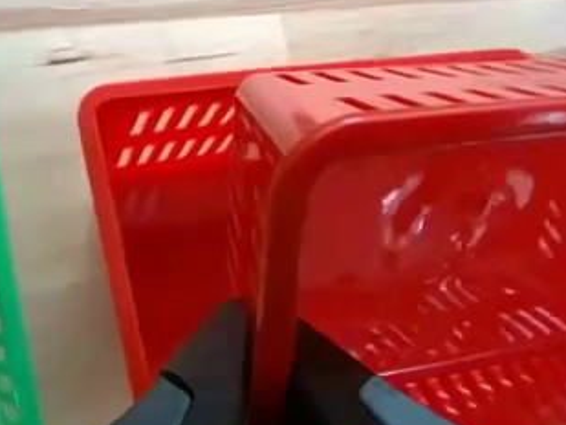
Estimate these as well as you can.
[INFO] d(pixel <334, 143>, the pink basket at <528, 240>): 120 mm.
[INFO] larger camera distance the pink basket at <528, 240> or pixel <334, 143>: The pink basket at <528, 240>.
[INFO] camera-to-pixel <464, 345> distance: 174 mm.
[INFO] farther one between pixel <347, 416> and pixel <539, 394>: Pixel <539, 394>.
